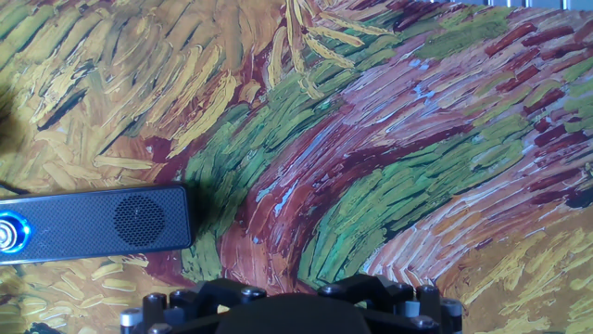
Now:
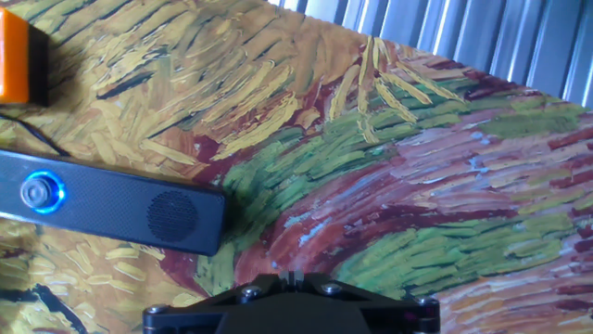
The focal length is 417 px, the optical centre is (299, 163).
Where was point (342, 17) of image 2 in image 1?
out of view
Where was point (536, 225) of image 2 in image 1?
[494, 132]
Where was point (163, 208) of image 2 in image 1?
[129, 215]
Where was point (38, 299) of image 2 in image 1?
out of view
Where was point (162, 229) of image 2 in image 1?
[134, 235]
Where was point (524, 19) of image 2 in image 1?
out of view
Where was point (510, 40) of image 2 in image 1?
out of view
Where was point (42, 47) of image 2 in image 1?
out of view
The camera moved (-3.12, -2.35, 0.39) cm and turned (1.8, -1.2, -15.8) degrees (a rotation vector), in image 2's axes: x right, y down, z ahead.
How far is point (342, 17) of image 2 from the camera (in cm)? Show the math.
Match in image 1: out of view, so can't triangulate
Estimated depth: about 43.5 cm
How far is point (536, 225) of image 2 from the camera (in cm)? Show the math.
Match in image 1: (494, 132)
Lens distortion: small
Corrected for the turn = (494, 132) rotated by (-1.8, 1.2, 15.8) degrees = (504, 201)
Disparity in x = 504 - 536 = -32 px
Pixels from centre = 504 - 299 = 205 px
Depth = (focal length * move right - pixels from centre * move ahead) / disparity = (417 * (-3.12) - 205 * 0.39) / (-32) = (-1301.04 - 79.95) / (-32) = -1380.99 / (-32) = 43.2 cm
